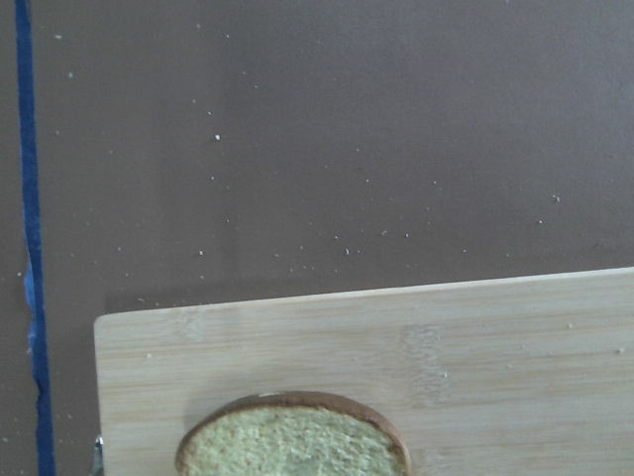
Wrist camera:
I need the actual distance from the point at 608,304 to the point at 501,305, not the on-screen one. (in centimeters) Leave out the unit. 4.8
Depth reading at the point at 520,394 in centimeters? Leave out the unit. 21.3
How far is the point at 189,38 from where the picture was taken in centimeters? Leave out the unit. 24.9
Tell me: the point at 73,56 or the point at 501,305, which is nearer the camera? point at 501,305
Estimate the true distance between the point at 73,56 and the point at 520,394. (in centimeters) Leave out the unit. 29.3
